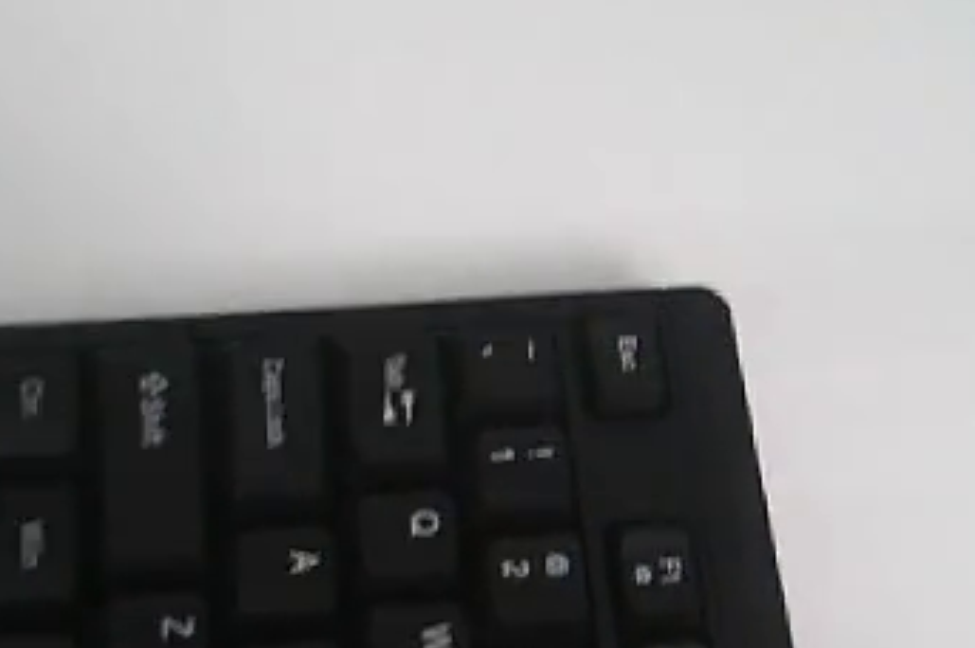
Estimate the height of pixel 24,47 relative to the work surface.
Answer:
0.0 cm
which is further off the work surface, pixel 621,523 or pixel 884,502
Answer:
Pixel 621,523
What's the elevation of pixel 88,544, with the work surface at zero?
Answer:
1.8 cm
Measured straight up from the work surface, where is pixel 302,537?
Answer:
2.0 cm
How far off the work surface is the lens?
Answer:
22.2 cm
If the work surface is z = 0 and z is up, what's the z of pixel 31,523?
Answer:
1.9 cm
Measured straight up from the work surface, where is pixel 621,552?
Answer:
2.2 cm
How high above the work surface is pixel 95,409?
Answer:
1.8 cm
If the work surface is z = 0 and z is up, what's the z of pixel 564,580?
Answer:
2.2 cm
